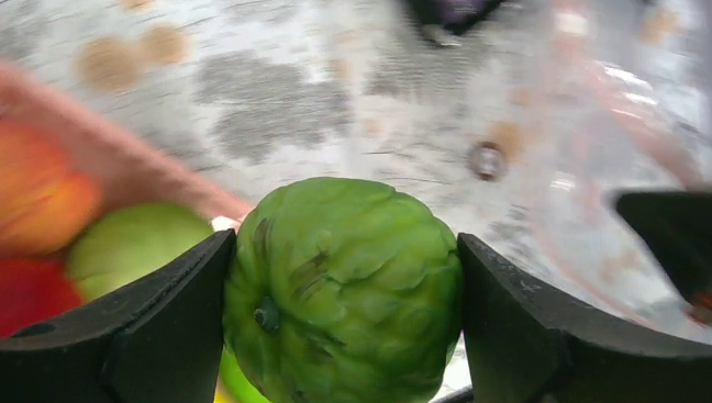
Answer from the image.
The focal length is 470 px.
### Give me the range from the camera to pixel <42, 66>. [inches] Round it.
12 inches

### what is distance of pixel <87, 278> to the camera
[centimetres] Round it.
26 centimetres

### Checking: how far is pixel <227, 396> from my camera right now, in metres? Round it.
0.32 metres

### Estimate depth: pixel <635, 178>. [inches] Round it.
23 inches

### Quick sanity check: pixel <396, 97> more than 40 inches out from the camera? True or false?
false

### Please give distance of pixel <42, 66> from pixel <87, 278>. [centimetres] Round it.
16 centimetres

